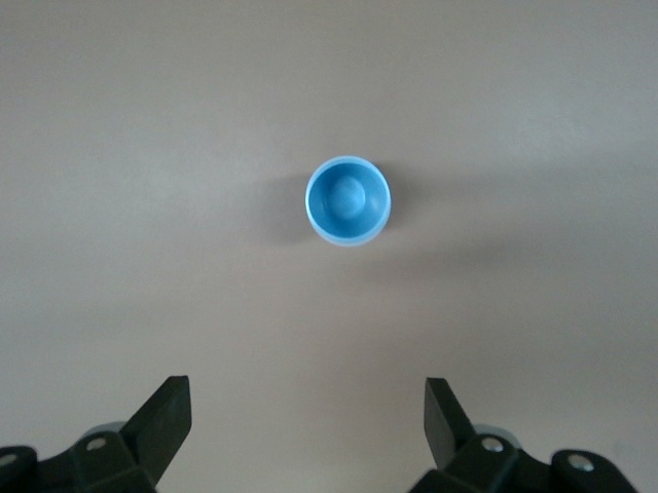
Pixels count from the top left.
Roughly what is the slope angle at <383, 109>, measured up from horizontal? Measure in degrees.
0 degrees
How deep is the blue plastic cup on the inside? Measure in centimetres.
9 cm
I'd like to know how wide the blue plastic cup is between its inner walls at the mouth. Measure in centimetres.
7 cm
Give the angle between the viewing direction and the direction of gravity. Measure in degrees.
9 degrees
